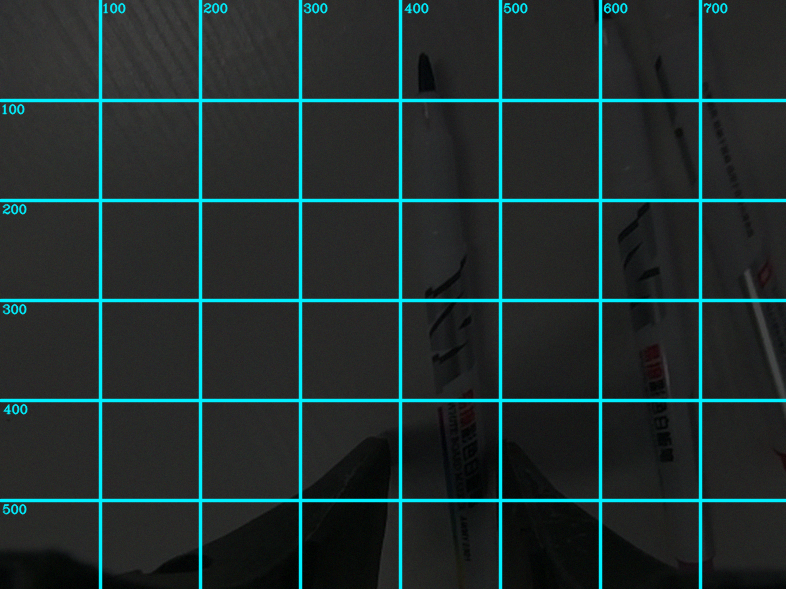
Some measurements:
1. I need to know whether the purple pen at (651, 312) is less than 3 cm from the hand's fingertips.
no
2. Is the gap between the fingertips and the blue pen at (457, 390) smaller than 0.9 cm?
no
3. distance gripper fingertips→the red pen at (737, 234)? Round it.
Around 8 cm, I'd say.
